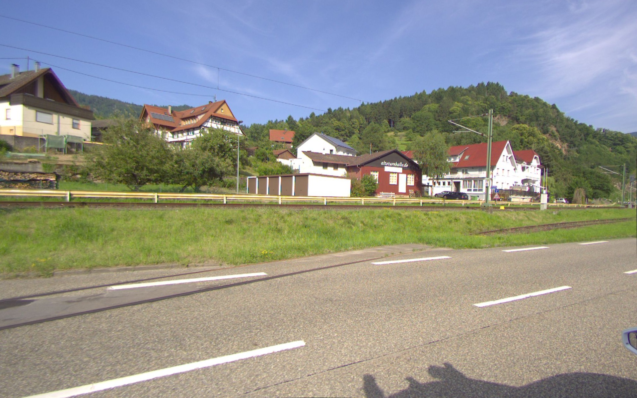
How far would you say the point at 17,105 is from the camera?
41928mm

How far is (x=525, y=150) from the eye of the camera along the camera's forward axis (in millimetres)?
73507

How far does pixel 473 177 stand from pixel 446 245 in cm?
5660

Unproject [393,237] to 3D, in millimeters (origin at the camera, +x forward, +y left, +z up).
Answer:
(12968, -2899, -1400)

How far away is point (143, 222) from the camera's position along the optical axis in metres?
9.97

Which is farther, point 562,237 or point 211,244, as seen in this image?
point 562,237

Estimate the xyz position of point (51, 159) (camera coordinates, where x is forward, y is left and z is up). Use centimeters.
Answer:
(3422, 2819, 423)

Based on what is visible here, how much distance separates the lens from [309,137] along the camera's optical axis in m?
69.2

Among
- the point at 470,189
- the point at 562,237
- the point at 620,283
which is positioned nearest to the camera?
the point at 620,283

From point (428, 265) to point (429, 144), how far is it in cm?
4917

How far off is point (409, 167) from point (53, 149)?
5017 cm

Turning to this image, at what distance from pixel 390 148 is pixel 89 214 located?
5006 centimetres

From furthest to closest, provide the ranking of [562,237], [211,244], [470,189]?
[470,189], [562,237], [211,244]

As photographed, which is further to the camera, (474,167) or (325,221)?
(474,167)

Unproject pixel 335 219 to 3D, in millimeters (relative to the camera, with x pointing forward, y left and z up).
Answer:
(14499, -632, -757)

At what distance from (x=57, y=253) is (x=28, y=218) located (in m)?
2.77

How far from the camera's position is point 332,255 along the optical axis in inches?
381

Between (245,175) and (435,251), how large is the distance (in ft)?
141

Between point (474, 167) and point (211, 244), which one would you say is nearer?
point (211, 244)

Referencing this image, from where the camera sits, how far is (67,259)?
6753mm

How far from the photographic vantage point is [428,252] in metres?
10.5

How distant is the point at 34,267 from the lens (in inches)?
244

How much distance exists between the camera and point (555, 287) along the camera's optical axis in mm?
6300
